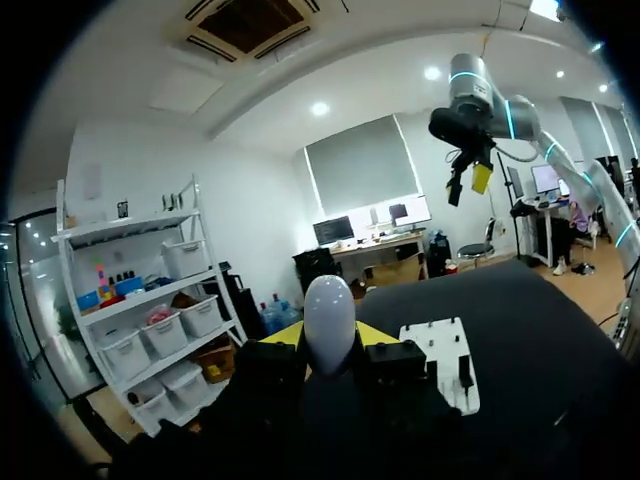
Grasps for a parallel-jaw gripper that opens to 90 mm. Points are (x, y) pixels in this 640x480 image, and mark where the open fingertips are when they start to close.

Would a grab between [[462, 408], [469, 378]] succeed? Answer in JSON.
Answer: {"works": false, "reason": "finger_hits_object"}

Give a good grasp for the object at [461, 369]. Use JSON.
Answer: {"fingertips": [[452, 384], [475, 378]]}

